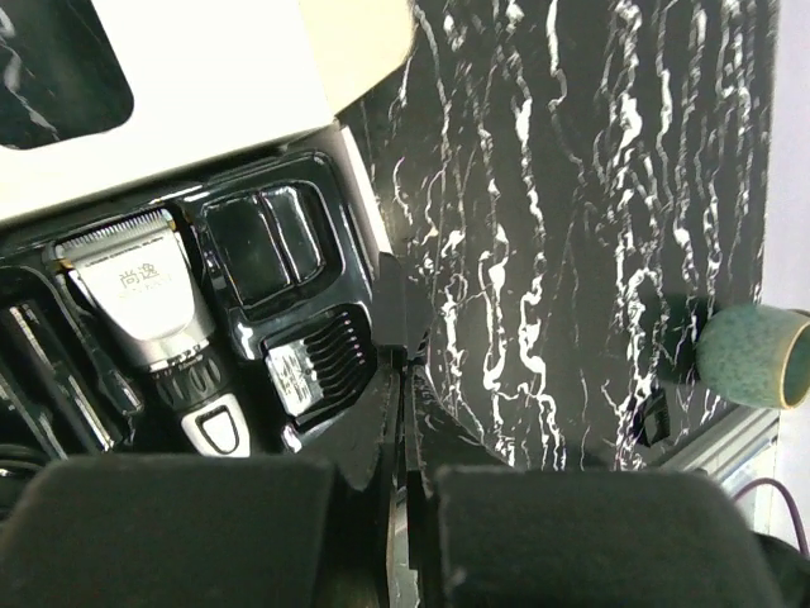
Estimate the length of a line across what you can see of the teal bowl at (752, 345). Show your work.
Real span ≈ 10.3 cm
Edges: (753, 304), (753, 405)
Apparent span = 405 - 304 = 101 px
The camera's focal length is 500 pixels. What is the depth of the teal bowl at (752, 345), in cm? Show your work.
Distance = focal length · real span / apparent span = 500 · 10.3 / 101 = 51.0 cm
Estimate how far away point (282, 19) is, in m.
0.19
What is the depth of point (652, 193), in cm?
44.2
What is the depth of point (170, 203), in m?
0.19
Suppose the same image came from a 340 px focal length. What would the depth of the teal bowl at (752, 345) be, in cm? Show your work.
Distance = focal length · real span / apparent span = 340 · 10.3 / 101 = 34.7 cm
